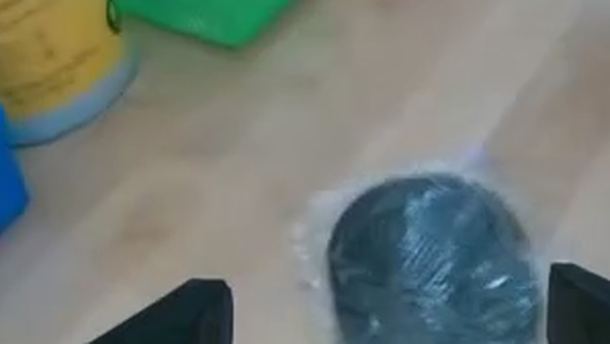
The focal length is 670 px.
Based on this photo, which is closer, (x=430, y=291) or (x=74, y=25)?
(x=430, y=291)

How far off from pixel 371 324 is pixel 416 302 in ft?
0.06

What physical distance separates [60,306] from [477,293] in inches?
6.99

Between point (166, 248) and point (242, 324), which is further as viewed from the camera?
point (166, 248)

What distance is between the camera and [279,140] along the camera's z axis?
1.090 ft

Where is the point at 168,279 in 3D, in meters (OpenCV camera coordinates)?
(-0.059, 0.046, 0.288)

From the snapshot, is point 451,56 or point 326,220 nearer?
point 326,220

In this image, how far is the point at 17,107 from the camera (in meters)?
0.35

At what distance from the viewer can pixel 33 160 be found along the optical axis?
360mm

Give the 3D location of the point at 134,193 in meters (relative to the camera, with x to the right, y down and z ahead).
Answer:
(-0.084, 0.011, 0.328)

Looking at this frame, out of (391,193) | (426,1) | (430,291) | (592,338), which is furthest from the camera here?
(426,1)

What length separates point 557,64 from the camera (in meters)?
0.33

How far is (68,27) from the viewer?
1.124ft

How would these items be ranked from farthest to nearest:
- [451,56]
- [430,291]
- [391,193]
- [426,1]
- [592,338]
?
[426,1], [451,56], [391,193], [430,291], [592,338]

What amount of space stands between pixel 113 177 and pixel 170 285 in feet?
0.26

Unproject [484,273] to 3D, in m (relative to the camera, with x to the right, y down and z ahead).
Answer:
(0.068, 0.038, 0.248)

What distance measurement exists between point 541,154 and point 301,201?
10.9 cm

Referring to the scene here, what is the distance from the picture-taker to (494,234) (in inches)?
10.10

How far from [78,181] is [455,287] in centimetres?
20.0

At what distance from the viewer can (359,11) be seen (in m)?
0.39

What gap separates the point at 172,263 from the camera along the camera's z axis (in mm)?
294

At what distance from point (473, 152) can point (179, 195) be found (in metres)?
0.14

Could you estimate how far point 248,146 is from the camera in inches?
13.11
